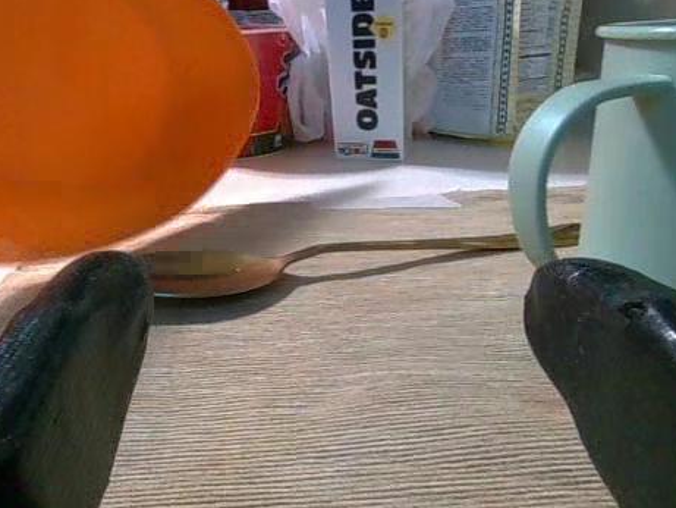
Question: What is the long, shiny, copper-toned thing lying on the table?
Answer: A spoon

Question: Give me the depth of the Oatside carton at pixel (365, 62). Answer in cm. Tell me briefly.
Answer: In this image, the depth of the Oatside carton at pixel (365, 62) is roughly 35.1 cm.

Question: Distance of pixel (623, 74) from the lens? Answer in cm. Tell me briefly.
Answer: Relative to the camera, pixel (623, 74) sits at a depth of 15.0 cm.

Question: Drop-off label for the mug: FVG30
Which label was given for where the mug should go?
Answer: FVG30

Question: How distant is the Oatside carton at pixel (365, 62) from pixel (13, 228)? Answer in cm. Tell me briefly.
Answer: The distance separating pixel (13, 228) and the Oatside carton at pixel (365, 62) is roughly 22.9 cm.

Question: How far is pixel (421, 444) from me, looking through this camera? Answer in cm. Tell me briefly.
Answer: From the lens, pixel (421, 444) is about 12.6 cm away.

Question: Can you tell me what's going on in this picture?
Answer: Two dark gripper fingers reach over a wood-grain table with a metallic spoon, a pale green mug and a large orange object, with packaged goods in the background.

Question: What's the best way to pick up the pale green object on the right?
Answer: Grip it by its curved handle and keep it upright in case there is something inside.

